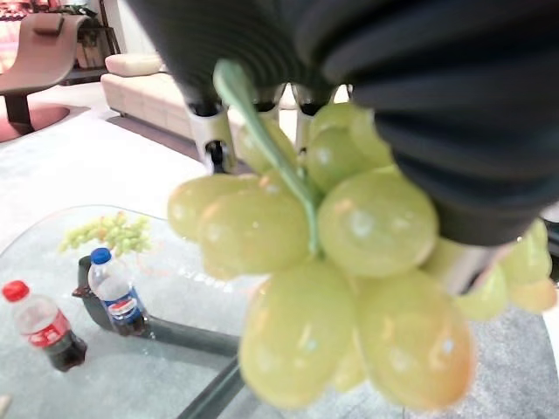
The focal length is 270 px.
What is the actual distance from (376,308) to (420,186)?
0.035 meters

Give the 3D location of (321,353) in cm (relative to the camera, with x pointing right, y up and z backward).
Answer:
(0.9, -3.4, -7.2)

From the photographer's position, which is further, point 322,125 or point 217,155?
point 217,155

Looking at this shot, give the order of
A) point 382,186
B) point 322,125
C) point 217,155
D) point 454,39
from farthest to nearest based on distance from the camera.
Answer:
point 217,155, point 322,125, point 382,186, point 454,39

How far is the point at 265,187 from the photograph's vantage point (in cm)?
8.3

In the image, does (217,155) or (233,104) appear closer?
(233,104)

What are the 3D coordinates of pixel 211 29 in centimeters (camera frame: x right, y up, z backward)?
(-1.9, 4.8, -6.5)

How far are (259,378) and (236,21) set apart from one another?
0.296 ft

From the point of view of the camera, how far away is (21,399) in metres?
0.469

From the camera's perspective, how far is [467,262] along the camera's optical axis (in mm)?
72

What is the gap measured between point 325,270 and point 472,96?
0.052m

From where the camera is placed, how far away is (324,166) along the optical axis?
0.309 feet

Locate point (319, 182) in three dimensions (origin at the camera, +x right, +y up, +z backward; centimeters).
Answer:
(1.1, 1.6, -9.5)

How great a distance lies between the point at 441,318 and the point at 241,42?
0.086m

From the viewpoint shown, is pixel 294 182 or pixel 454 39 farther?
pixel 294 182

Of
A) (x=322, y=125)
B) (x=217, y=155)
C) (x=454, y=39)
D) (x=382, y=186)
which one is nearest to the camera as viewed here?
(x=454, y=39)

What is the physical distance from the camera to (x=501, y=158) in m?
0.050

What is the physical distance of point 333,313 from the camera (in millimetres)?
75

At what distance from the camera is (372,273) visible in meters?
0.073

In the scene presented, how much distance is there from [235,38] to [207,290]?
687 mm

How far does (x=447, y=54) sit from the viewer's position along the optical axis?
0.153 feet

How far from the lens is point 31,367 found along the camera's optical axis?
0.509m

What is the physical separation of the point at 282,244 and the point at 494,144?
52 mm
